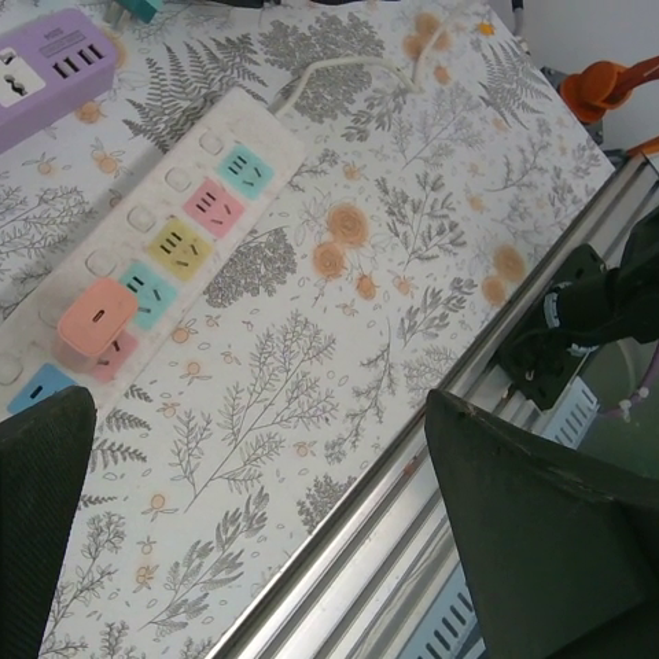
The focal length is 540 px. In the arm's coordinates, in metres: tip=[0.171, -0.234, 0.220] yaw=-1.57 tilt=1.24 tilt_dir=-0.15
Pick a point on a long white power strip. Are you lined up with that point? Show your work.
Long white power strip: pixel (179, 245)
Spot straight below the gripper: (130, 466)
Error right in the image ≈ 0.014 m
Error up in the image ≈ 0.140 m
Image right, in the arm's axes = (cos(yaw), sin(yaw)) = (cos(-1.57), sin(-1.57)) = (0.001, -1.000)
Image up, in the arm's axes = (-sin(yaw), cos(yaw)) = (1.000, 0.001)
Move = error right * image right + error up * image up = 0.014 * (0.001, -1.000) + 0.140 * (1.000, 0.001) = (0.140, -0.014) m
New position = tip + move = (0.171, -0.234) + (0.140, -0.014) = (0.311, -0.248) m
Distance to move = sqrt(0.140^2 + (-0.014)^2) = 0.141 m
Lined up (within 0.02 m)? 0.141 >= 0.02, so no
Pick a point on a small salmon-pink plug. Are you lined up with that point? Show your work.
Small salmon-pink plug: pixel (98, 316)
Spot straight below the gripper: (130, 466)
Error right in the image ≈ -0.035 m
Error up in the image ≈ 0.068 m
Image right, in the arm's axes = (cos(yaw), sin(yaw)) = (cos(-1.57), sin(-1.57)) = (0.001, -1.000)
Image up, in the arm's axes = (-sin(yaw), cos(yaw)) = (1.000, 0.001)
Move = error right * image right + error up * image up = -0.035 * (0.001, -1.000) + 0.068 * (1.000, 0.001) = (0.068, 0.035) m
New position = tip + move = (0.171, -0.234) + (0.068, 0.035) = (0.239, -0.199) m
Distance to move = sqrt(0.068^2 + 0.035^2) = 0.076 m
Lined up (within 0.02 m)? 0.076 >= 0.02, so no
